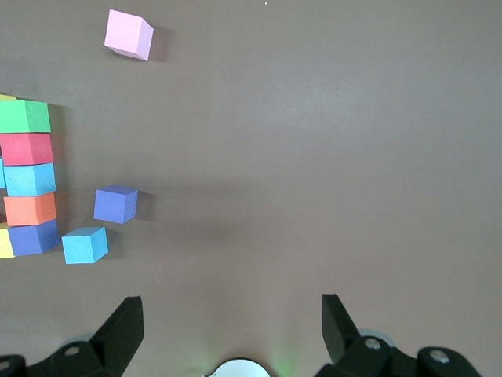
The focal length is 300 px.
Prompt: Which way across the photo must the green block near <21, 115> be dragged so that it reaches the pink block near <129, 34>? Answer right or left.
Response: Right

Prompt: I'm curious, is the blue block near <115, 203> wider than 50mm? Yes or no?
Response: Yes

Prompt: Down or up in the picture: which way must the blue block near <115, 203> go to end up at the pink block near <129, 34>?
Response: Up

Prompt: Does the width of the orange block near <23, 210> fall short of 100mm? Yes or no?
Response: Yes

